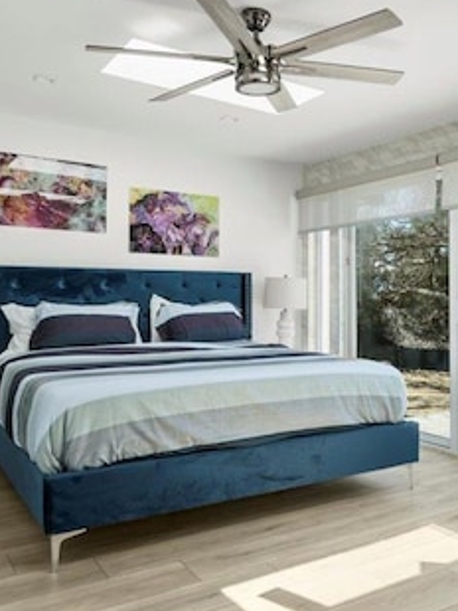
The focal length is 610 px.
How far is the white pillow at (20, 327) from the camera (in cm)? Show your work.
Endpoints: (18, 303), (18, 352)
Real size ≈ 33.4 cm
Size in the image = 352 − 303 = 49 px
Distance from the camera = focal length × real size / size in the image = 610 × 33.4 / 49 = 415.8 cm
